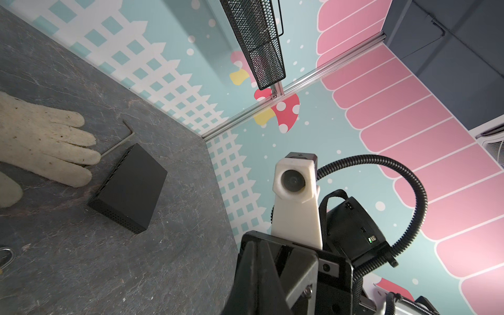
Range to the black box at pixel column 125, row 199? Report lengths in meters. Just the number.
0.319

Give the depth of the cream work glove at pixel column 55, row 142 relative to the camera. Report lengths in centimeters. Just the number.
27.4

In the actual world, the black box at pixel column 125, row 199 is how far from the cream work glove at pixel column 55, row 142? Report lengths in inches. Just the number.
5.1

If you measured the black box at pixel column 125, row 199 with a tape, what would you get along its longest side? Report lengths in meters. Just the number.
0.151

